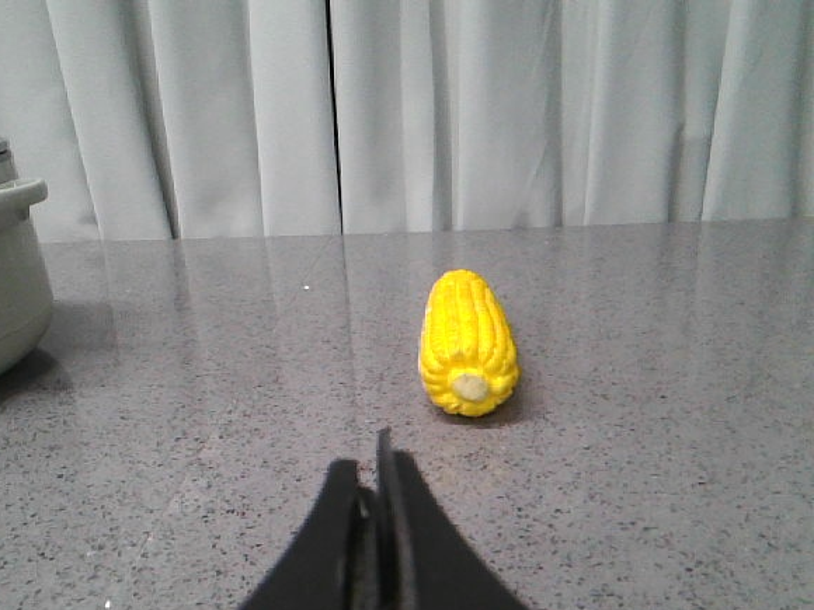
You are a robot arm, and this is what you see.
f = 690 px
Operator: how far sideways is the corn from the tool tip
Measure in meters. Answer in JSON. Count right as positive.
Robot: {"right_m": 0.048}
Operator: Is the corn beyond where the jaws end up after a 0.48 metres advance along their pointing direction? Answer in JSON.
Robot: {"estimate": false}
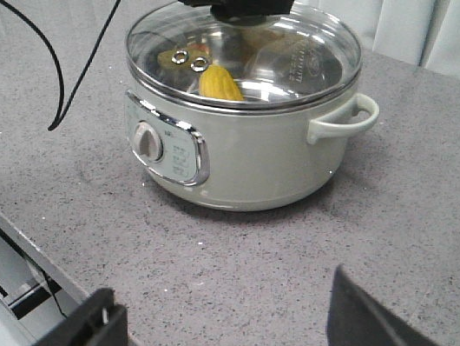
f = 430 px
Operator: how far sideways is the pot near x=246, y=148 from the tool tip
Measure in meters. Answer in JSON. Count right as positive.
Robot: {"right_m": 0.021}
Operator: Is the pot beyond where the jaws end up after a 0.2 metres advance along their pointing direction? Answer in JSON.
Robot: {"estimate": true}
